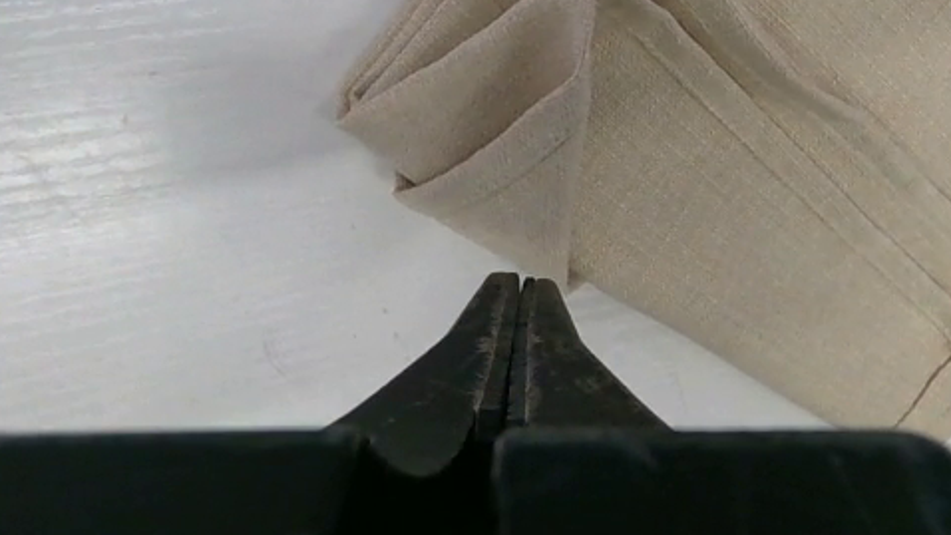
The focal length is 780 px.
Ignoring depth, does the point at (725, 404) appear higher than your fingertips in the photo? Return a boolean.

false

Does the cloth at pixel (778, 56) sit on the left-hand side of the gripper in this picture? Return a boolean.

false

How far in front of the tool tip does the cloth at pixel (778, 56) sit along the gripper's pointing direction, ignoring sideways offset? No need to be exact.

8 cm

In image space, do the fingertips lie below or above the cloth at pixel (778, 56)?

below

